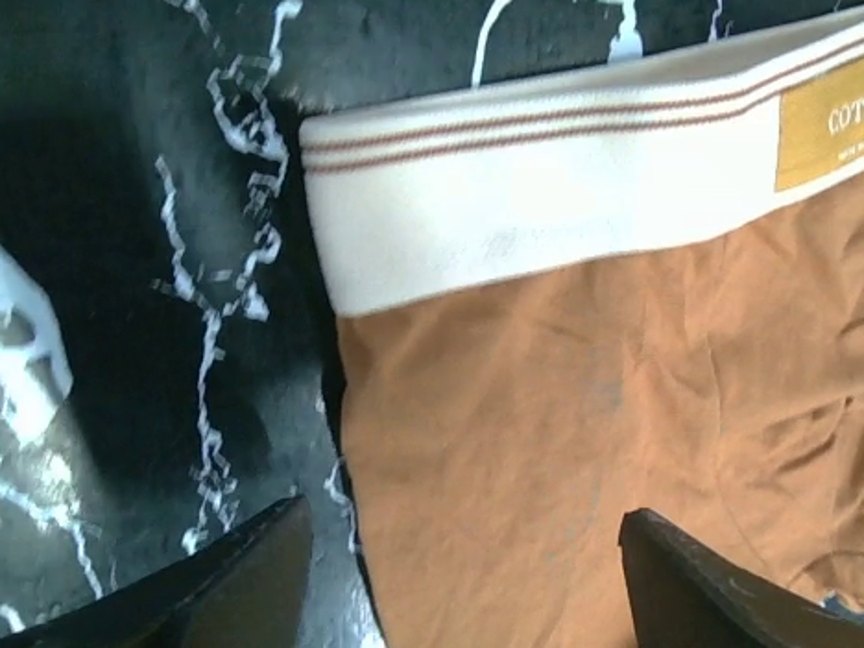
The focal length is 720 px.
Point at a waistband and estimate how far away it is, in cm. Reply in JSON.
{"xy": [449, 192], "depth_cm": 14.7}
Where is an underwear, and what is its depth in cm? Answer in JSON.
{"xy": [737, 285], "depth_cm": 19.1}
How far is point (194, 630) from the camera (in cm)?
8.3
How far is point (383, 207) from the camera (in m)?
0.140
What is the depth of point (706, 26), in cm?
15.7
